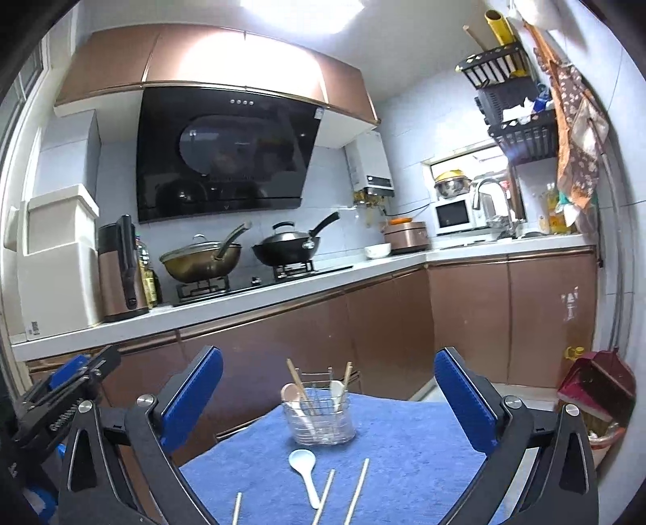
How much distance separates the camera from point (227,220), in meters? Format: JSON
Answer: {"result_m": 1.180}
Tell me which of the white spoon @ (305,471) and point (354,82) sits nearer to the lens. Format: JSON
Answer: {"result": "white spoon @ (305,471)"}
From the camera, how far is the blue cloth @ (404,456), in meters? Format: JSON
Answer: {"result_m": 0.374}
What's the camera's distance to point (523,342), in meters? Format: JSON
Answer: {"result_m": 0.866}
